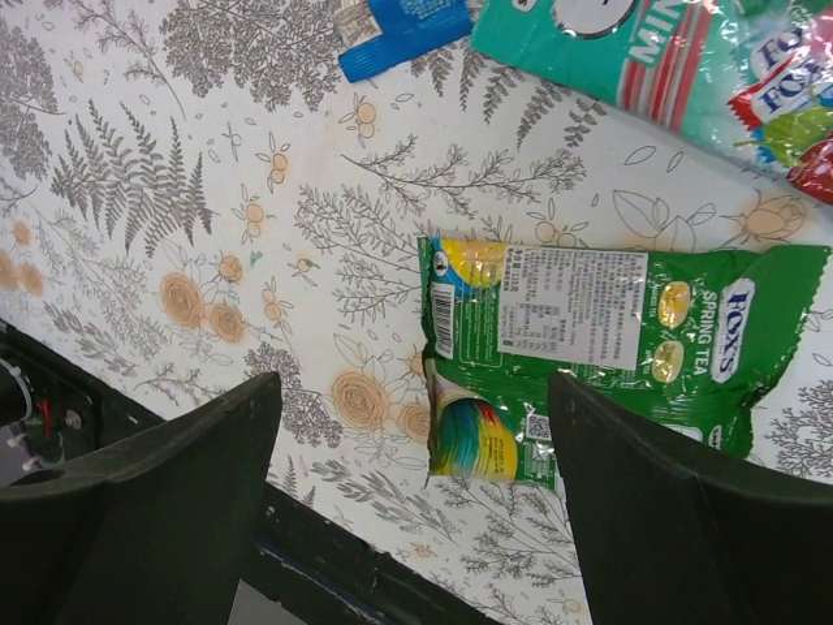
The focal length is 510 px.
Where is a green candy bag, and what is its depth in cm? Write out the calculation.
Pixel: (599, 319)
Opposite edges: (425, 361), (784, 369)
Span in pixels = sqrt((784 - 425)^2 + (369 - 361)^2) = 359 px
Real span: about 15.5 cm
Distance from the camera = focal length * real span / span in pixels = 510 * 15.5 / 359 = 22.0 cm
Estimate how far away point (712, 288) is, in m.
0.20
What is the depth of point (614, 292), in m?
0.21
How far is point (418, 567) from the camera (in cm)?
34.1
